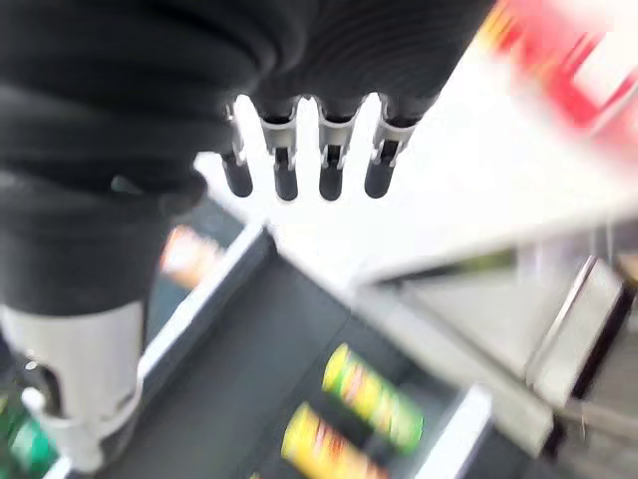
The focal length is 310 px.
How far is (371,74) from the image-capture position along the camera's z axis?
76 mm

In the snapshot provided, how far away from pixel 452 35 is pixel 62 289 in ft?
0.31

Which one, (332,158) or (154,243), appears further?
(332,158)

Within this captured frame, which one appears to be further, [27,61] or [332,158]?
[332,158]

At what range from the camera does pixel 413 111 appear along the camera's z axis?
3.91 inches

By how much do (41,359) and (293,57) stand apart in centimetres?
7.8

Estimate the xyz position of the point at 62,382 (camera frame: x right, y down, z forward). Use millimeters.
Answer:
(-51, 27, 66)

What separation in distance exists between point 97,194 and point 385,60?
2.62 inches

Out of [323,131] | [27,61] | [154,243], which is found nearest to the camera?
[27,61]

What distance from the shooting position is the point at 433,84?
0.273ft

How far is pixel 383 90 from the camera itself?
0.08 metres

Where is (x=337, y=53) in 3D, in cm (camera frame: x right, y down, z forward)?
(0.7, -4.4, 6.9)

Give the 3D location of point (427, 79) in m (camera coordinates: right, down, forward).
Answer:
(0.032, -0.045, 0.081)

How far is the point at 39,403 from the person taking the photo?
0.221 feet

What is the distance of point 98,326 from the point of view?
6.3 cm

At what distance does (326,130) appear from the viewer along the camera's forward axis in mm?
142

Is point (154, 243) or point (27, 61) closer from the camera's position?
point (27, 61)

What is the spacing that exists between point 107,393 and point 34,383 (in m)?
0.01

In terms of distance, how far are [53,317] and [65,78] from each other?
0.137 ft

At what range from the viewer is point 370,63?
0.239 feet

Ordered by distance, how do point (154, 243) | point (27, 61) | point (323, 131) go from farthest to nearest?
1. point (323, 131)
2. point (154, 243)
3. point (27, 61)

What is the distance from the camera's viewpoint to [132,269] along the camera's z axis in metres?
0.06
